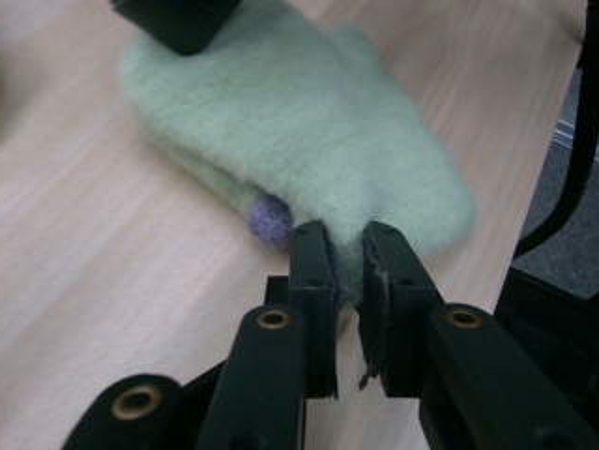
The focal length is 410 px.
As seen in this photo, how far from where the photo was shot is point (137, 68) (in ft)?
0.328

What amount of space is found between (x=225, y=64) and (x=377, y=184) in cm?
5.0

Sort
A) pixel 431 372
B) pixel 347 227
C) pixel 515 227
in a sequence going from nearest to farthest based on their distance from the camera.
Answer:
pixel 431 372, pixel 347 227, pixel 515 227

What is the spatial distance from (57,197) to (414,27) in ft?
0.528

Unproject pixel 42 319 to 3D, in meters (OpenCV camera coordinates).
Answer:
(-0.068, 0.025, 0.108)

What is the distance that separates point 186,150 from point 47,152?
0.179ft

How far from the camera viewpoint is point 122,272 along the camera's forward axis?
0.116m

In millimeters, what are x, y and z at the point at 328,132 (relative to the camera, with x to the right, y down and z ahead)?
(9, -27, 118)

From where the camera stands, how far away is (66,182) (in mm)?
128

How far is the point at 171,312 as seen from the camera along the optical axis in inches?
4.42

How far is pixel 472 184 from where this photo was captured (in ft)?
0.471

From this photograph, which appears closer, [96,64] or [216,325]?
[216,325]

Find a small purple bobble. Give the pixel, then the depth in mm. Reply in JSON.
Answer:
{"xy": [272, 220], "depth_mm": 102}

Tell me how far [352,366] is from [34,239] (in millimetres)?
97

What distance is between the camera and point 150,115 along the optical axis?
101 millimetres

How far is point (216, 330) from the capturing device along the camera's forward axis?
11.1 centimetres

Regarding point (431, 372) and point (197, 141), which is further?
point (197, 141)

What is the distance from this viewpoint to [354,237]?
0.307ft
